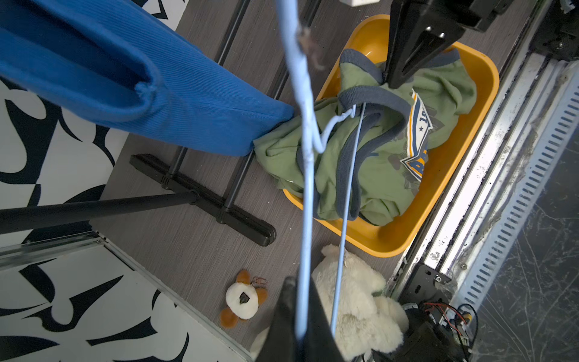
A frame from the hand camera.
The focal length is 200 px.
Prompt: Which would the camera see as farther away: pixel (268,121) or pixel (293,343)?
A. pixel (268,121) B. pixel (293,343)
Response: A

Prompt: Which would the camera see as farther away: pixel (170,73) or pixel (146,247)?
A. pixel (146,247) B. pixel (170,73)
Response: A

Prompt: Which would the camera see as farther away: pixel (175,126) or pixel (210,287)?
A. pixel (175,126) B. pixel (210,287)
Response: B

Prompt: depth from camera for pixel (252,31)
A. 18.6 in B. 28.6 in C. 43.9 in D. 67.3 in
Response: A

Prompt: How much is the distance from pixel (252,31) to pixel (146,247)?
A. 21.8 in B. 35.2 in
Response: A

